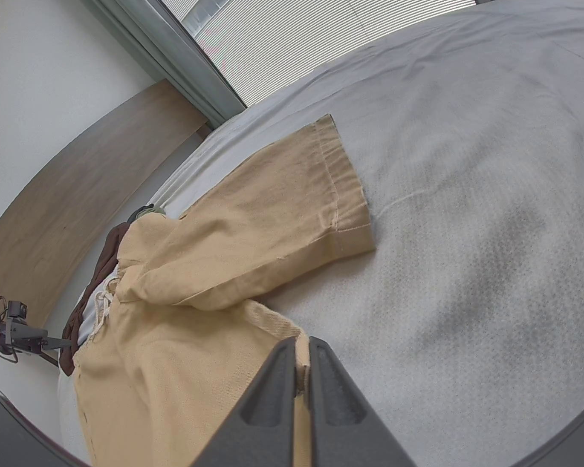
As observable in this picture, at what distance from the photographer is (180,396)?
0.354 feet

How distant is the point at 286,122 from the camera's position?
1.289ft

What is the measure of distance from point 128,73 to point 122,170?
2.104 ft

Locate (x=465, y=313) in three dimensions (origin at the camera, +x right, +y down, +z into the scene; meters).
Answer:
(0.067, 0.032, 0.069)

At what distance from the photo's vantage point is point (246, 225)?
0.191 metres

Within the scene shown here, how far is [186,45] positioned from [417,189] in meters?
1.376

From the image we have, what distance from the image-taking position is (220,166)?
47.5cm

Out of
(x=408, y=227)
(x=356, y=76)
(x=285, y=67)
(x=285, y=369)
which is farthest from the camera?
(x=285, y=67)

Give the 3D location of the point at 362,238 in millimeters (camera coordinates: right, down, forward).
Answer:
(37, 3, 112)

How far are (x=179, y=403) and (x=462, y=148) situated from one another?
0.237 metres

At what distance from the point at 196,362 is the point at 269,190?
0.163 meters

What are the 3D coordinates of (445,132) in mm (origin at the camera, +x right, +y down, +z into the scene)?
(113, -74, 132)

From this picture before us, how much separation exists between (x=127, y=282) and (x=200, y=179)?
36.6 centimetres

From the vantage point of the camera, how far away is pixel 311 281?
125 mm

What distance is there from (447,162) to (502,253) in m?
0.070

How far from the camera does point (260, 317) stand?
11.7 centimetres

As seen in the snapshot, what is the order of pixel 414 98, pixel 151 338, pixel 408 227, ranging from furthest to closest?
pixel 414 98, pixel 151 338, pixel 408 227

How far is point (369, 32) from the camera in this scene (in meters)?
0.722

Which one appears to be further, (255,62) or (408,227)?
(255,62)

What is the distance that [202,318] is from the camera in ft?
0.488

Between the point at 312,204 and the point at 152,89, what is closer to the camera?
the point at 312,204

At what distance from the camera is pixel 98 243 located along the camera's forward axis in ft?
2.483

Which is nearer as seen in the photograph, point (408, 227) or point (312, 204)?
point (408, 227)
